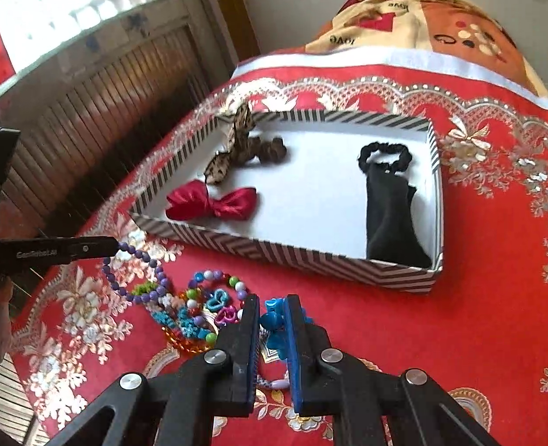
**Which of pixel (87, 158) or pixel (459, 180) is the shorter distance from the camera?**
pixel (459, 180)

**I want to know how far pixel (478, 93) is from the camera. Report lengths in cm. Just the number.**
31.3

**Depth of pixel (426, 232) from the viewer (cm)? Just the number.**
22.6

